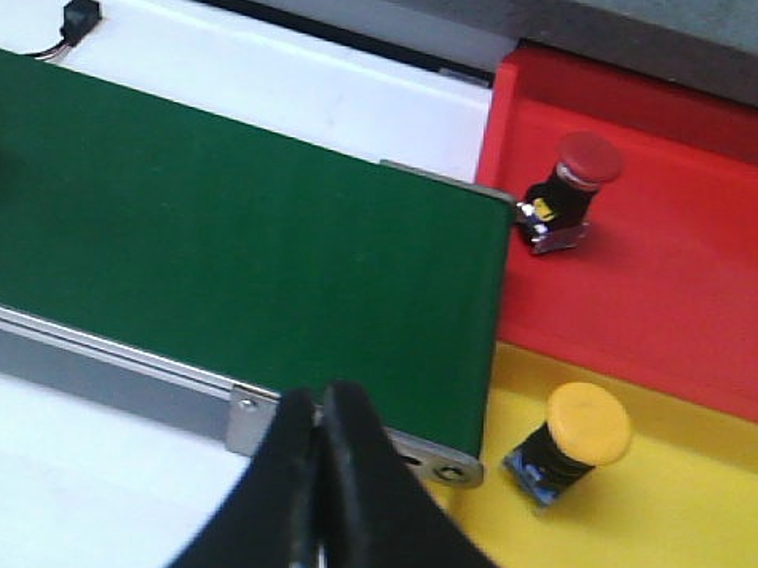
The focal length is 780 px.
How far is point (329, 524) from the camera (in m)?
0.091
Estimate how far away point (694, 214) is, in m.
0.531
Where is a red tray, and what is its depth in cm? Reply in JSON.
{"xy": [694, 295], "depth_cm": 48.8}
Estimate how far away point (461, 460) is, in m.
0.331
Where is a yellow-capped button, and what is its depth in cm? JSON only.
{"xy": [588, 420], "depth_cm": 34.5}
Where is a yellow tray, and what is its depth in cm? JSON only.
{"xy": [701, 535], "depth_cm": 39.6}
